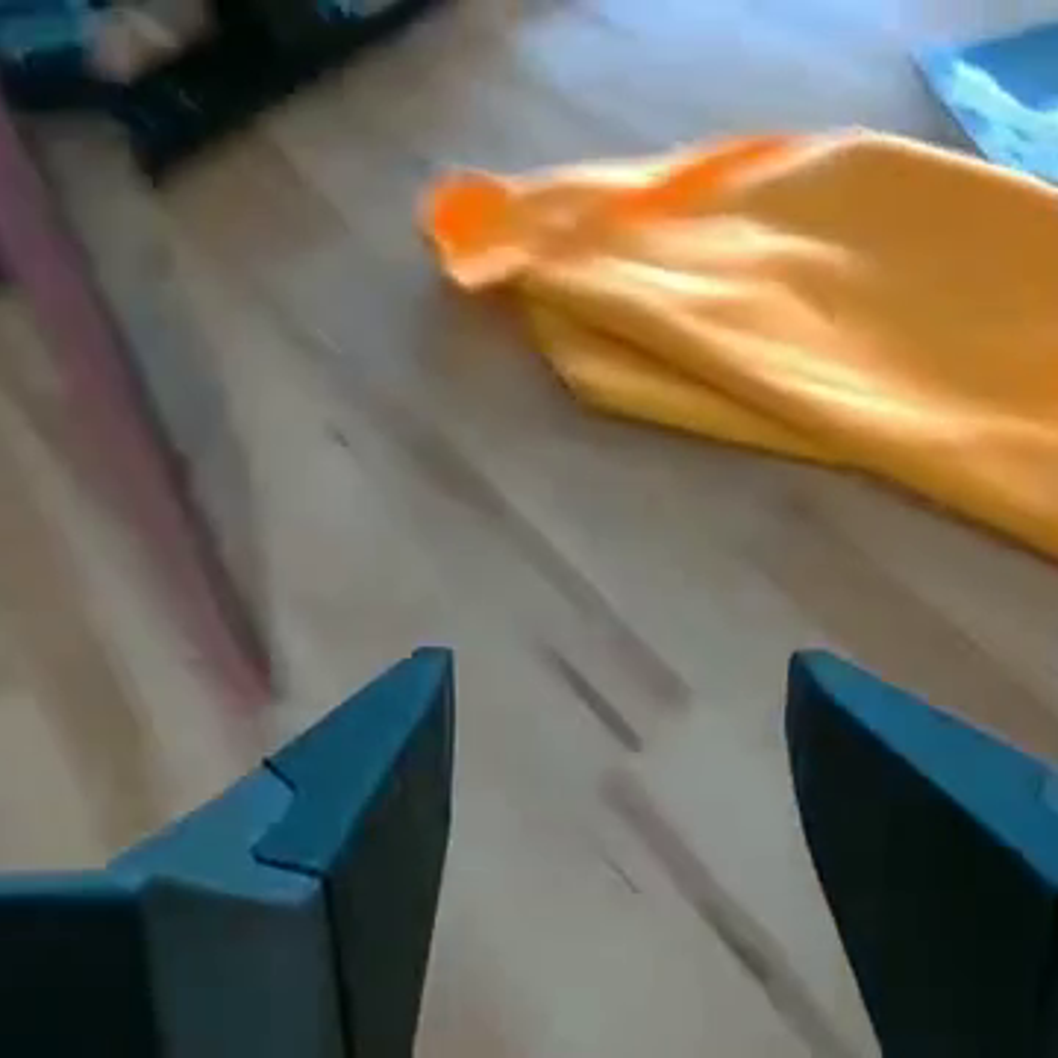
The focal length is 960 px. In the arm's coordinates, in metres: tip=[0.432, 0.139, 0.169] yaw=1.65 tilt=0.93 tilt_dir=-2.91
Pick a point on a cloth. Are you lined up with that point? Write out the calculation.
Cloth: pixel (877, 295)
Spot straight below the gripper: (727, 942)
Offset right in the image: about 0.075 m
Offset up in the image: about 0.214 m
Image right, in the arm's axes = (cos(yaw), sin(yaw)) = (cos(1.65), sin(1.65)) = (-0.079, 0.997)
Image up, in the arm's axes = (-sin(yaw), cos(yaw)) = (-0.997, -0.079)
Move = offset right * image right + offset up * image up = 0.075 * (-0.079, 0.997) + 0.214 * (-0.997, -0.079) = (-0.219, 0.058) m
Goal = tip + move = (0.432, 0.139) + (-0.219, 0.058) = (0.213, 0.197) m
Distance to move = sqrt((-0.219)^2 + 0.058^2) = 0.227 m
Lined up (within 0.02 m)? 0.227 >= 0.02, so no
